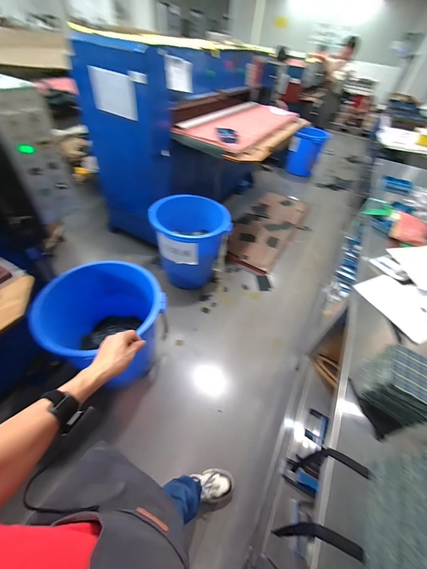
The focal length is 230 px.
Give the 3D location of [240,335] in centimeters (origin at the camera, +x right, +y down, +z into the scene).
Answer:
(21.2, 39.9, 181.5)

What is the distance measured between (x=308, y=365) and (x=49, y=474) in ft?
4.562

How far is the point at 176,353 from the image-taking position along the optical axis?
5.577ft

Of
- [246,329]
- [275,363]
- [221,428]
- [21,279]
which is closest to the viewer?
[21,279]

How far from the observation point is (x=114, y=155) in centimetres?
203.5

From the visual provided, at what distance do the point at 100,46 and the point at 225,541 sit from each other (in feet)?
8.625

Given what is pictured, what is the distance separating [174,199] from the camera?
5.928 ft

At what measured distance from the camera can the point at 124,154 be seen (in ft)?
6.605

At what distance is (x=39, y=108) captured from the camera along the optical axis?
0.778m

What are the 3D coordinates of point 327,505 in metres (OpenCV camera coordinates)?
(0.262, 0.510, 0.537)

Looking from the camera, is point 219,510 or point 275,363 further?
point 275,363

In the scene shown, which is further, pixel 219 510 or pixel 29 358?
pixel 29 358

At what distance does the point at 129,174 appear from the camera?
2.154m

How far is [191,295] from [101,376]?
60.12 inches

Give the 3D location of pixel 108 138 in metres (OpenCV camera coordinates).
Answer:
(-0.851, -1.183, 1.885)

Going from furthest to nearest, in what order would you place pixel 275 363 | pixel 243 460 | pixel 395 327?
1. pixel 275 363
2. pixel 243 460
3. pixel 395 327

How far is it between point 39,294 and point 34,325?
0.148m

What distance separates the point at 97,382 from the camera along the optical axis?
1.452 ft

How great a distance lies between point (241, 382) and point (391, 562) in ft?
3.942

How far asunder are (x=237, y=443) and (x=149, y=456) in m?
0.477

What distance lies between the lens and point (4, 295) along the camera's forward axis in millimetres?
667

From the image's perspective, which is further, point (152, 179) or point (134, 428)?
point (152, 179)

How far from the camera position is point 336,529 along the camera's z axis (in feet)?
1.686
